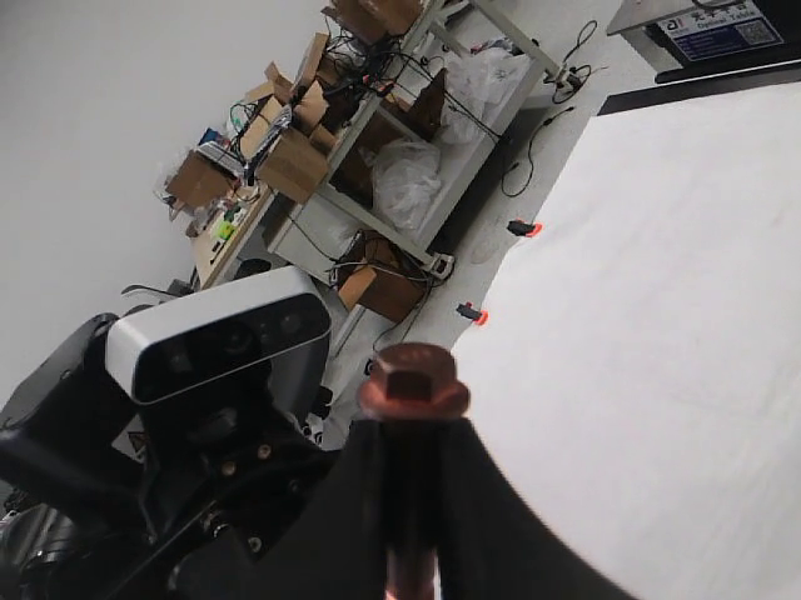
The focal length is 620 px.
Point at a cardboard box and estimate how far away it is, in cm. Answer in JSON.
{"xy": [198, 181], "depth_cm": 313.0}
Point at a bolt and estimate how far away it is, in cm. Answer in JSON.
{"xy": [413, 386], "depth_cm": 10.5}
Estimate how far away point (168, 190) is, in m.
3.15
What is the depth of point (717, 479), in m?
0.40
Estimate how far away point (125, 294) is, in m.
3.40
